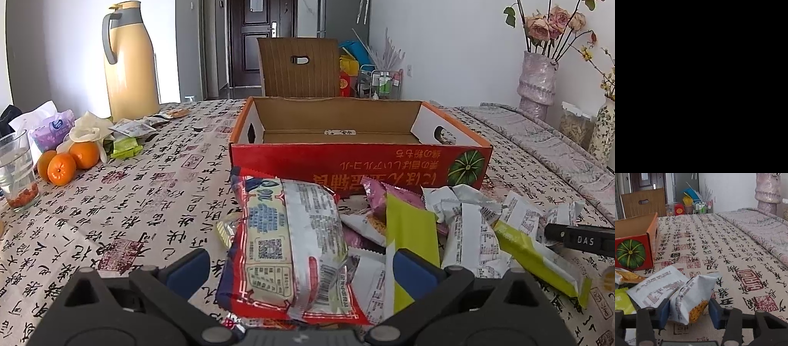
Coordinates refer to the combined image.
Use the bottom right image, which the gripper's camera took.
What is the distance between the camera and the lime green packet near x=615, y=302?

16.0 centimetres.

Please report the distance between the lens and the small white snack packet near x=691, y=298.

12.5 centimetres.

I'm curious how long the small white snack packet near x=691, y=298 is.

5.0 centimetres.

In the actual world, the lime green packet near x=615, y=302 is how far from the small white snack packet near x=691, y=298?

10.2 centimetres.

